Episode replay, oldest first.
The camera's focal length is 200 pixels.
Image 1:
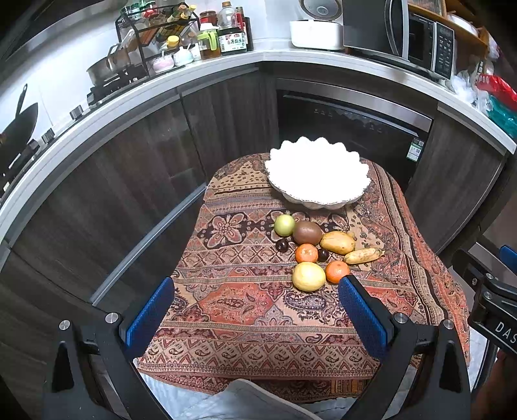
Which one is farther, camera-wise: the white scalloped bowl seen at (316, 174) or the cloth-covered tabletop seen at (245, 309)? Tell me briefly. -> Probably the white scalloped bowl.
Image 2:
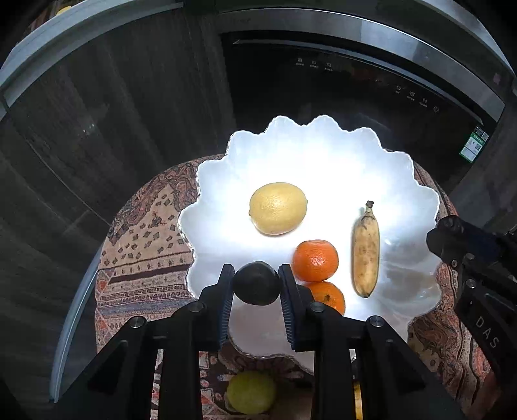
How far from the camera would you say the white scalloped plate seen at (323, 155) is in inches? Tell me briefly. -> Around 9.6 inches.
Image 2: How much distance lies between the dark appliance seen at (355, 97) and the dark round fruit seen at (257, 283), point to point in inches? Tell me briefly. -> Looks like 14.9 inches.
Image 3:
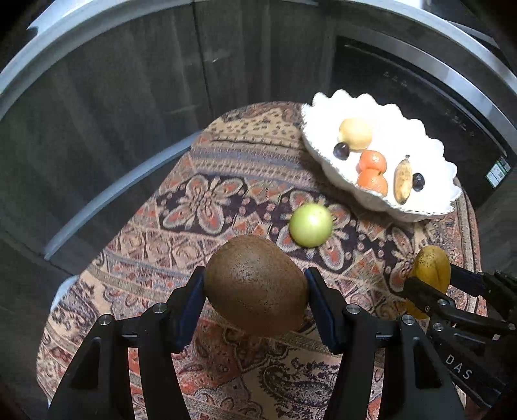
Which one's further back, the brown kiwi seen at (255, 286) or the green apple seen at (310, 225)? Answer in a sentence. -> The green apple, it's more distant.
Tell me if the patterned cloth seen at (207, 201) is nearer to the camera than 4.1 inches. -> No
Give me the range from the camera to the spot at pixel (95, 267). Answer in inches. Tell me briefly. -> Estimated at 7.0 inches.
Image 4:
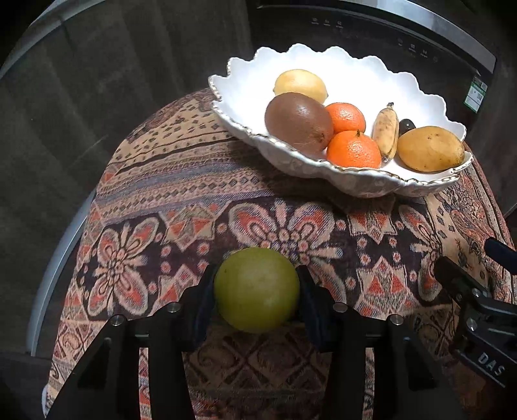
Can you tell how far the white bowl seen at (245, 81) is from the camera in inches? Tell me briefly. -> Roughly 7.6 inches from the viewpoint.
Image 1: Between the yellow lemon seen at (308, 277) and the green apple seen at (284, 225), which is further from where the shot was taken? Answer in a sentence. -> That would be the green apple.
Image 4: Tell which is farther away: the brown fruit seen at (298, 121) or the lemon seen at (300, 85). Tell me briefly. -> Farther: the lemon
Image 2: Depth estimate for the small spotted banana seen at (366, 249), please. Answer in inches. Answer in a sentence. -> I'd say 7.1 inches.
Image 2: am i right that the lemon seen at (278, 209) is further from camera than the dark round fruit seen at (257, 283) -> Yes
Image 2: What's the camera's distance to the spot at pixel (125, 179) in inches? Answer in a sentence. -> Its depth is about 12.1 inches.
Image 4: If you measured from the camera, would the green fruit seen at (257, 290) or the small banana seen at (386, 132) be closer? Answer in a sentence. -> The green fruit is nearer.
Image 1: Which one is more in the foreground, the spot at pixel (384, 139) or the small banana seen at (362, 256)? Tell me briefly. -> The small banana seen at (362, 256).
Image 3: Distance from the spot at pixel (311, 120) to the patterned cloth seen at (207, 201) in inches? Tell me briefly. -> Estimated: 7.5 inches.
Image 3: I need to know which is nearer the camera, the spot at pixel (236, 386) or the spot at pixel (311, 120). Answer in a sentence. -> The spot at pixel (236, 386) is in front.
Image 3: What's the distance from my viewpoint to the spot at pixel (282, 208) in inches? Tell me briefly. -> Around 9.7 inches.
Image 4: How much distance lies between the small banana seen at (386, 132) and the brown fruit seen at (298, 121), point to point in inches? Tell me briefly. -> Around 3.9 inches, point to point.
